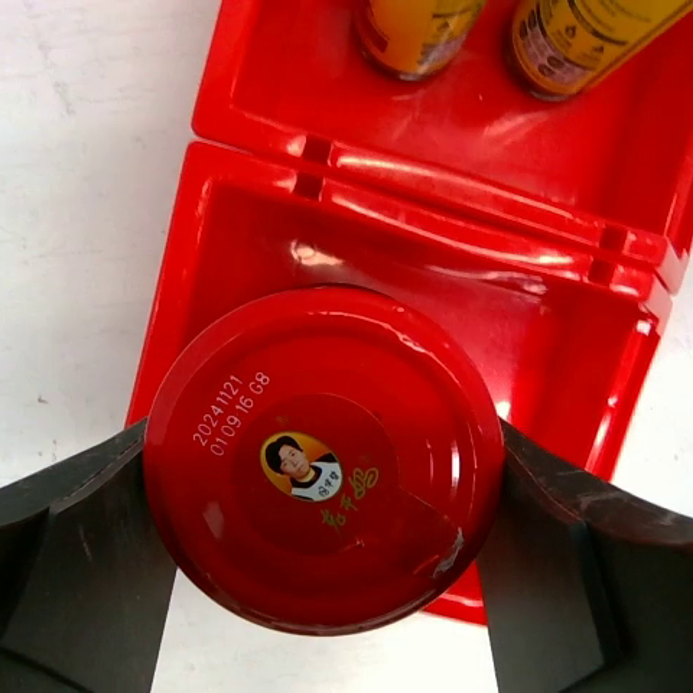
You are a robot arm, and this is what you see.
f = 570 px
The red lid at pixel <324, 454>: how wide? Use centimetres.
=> 6.6 cm.
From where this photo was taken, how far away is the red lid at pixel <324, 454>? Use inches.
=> 4.0 in.
